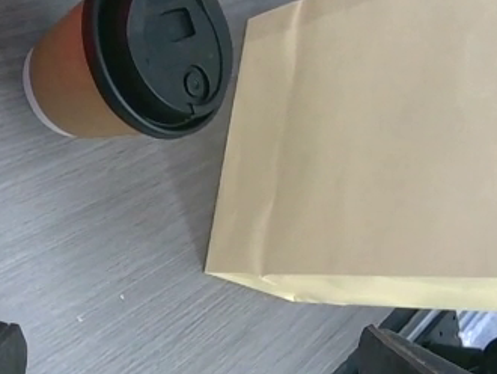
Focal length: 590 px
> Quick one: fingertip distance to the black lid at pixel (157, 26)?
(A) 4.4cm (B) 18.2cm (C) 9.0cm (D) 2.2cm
B
